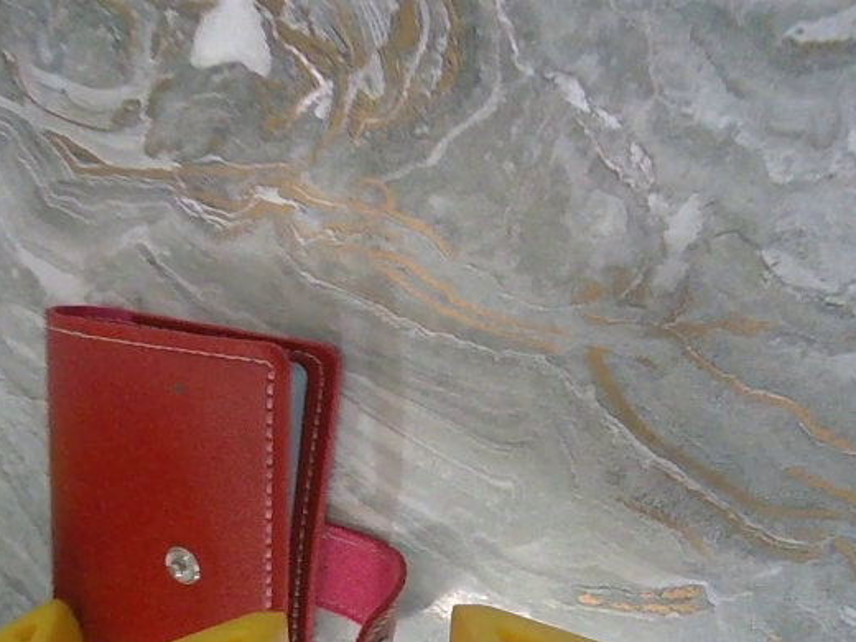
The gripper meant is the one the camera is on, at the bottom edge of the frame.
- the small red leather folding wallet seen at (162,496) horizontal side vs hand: left
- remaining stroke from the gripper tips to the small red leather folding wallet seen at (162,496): 4.6 cm
